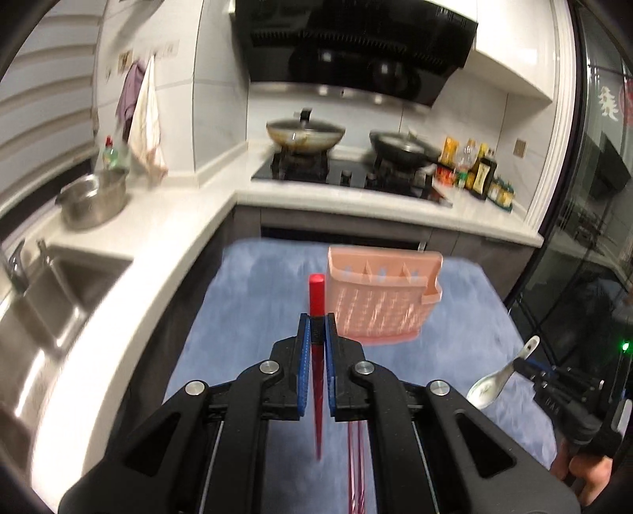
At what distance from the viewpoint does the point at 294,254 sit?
22.50 inches

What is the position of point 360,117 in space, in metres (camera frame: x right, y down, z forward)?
(0.221, -0.703, 1.075)

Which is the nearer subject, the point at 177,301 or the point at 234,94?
the point at 177,301

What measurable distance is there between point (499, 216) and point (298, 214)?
0.900 metres

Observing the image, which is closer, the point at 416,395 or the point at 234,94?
the point at 416,395

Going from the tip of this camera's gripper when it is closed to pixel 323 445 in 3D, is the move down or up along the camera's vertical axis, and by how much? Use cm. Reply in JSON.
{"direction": "down", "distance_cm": 21.5}

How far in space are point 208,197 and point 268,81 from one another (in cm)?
70.1

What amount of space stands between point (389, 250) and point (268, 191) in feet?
1.522

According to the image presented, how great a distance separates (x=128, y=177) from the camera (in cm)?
66.5

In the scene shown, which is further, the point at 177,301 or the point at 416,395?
the point at 177,301

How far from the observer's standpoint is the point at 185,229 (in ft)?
1.660

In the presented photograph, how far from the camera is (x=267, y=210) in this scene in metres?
0.762

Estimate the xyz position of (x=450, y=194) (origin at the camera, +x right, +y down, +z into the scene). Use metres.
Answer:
(0.610, -0.286, 0.972)

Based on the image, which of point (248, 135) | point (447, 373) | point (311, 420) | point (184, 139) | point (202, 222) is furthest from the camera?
point (248, 135)

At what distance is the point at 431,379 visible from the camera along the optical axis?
0.337 meters

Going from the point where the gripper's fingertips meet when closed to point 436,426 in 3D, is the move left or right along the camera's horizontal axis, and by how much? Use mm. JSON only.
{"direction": "right", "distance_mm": 31}

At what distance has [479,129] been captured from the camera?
1033 millimetres

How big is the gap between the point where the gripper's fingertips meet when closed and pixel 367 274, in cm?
25.8

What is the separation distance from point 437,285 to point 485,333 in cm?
20.6

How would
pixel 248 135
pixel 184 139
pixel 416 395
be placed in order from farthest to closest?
pixel 248 135
pixel 184 139
pixel 416 395

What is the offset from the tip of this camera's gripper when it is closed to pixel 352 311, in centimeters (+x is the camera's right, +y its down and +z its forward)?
(5.1, 4.5, 21.3)

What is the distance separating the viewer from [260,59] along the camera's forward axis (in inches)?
30.92

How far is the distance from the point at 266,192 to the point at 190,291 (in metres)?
0.379

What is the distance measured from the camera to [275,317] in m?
0.421

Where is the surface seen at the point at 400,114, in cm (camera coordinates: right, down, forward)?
(43.2, -73.2, 104.6)

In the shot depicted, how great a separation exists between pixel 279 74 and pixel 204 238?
863mm

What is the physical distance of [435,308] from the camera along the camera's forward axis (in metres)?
0.471
